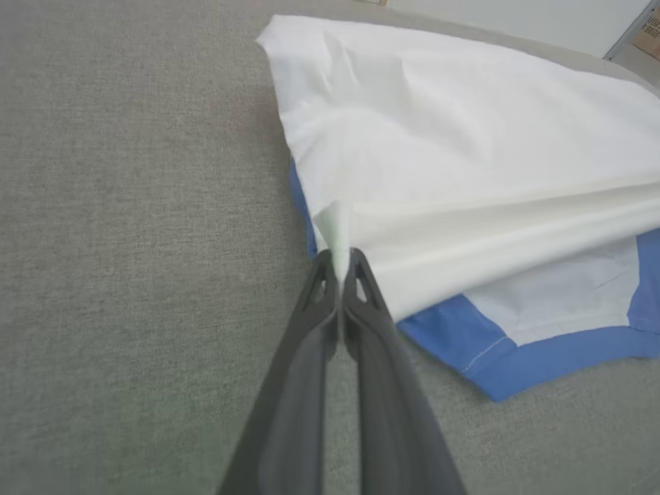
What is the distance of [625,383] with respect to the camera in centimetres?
21.5

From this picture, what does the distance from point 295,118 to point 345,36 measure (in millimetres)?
55

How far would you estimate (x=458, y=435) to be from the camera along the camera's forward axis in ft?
0.555

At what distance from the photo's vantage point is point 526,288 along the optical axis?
19.8 centimetres

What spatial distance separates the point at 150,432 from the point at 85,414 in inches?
1.00

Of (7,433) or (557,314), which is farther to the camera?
(557,314)

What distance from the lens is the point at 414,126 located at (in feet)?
0.621

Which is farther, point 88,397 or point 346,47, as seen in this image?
point 346,47

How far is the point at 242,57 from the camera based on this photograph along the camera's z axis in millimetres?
237

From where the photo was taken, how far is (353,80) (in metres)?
0.179

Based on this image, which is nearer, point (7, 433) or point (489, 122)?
point (7, 433)

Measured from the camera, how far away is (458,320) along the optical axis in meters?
0.176

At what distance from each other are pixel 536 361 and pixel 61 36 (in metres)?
0.353

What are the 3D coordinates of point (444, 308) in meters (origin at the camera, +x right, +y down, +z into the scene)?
(0.059, 0.031, 0.175)

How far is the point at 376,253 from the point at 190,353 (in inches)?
3.58

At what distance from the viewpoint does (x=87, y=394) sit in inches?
5.09

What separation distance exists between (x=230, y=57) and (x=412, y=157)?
0.505ft

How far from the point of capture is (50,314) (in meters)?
0.136

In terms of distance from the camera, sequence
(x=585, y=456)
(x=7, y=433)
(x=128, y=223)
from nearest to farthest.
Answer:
1. (x=7, y=433)
2. (x=128, y=223)
3. (x=585, y=456)

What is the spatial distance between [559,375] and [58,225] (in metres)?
0.274

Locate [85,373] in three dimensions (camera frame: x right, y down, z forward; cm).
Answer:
(-9.7, 5.0, 13.2)

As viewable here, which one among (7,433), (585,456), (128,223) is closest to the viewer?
(7,433)

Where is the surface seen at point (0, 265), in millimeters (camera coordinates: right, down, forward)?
(-141, 8, 138)
